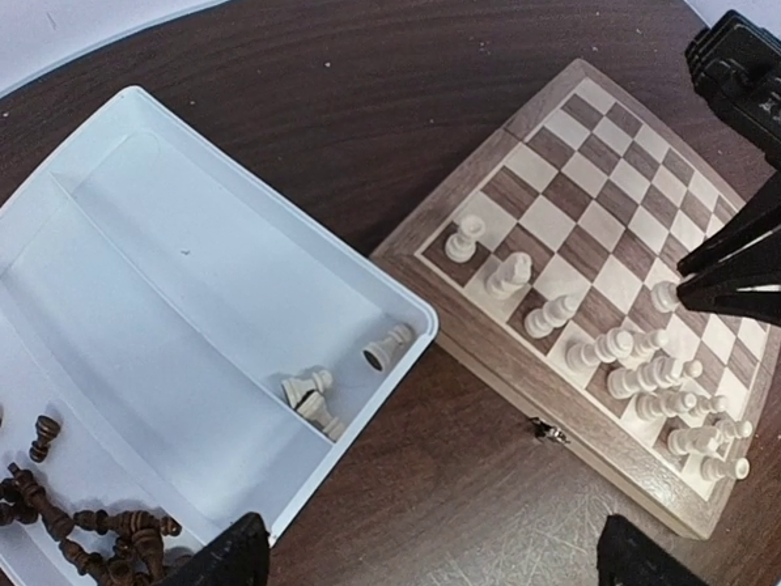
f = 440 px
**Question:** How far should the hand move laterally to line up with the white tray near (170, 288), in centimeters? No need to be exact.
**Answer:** Just about 16 cm left.

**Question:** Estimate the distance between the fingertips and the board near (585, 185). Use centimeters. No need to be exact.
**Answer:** About 26 cm from the board near (585, 185).

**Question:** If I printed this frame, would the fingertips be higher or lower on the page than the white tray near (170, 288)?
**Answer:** In the frame, the fingertips appear lower than the white tray near (170, 288).

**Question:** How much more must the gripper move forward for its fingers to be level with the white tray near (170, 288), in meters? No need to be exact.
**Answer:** Approx. 0.15 m.

